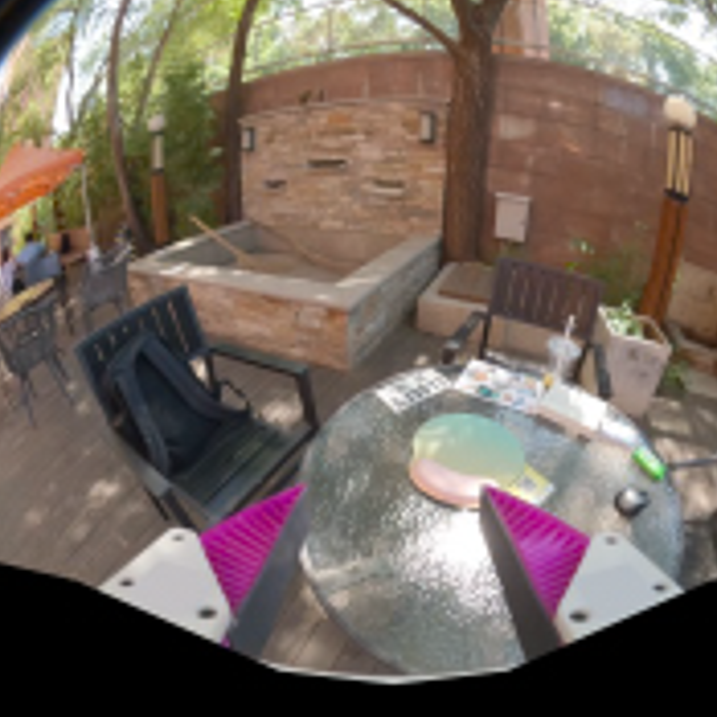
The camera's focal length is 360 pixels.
* **the surface at (465, 182) distance to camera:** 287 cm.
* **nearer the camera, the surface at (284, 71) or the surface at (538, 145):** The surface at (538, 145).
* **farther from lens, the surface at (436, 571) or the surface at (378, 329):** The surface at (378, 329).
* **the surface at (280, 407) range from camera:** 193 cm.
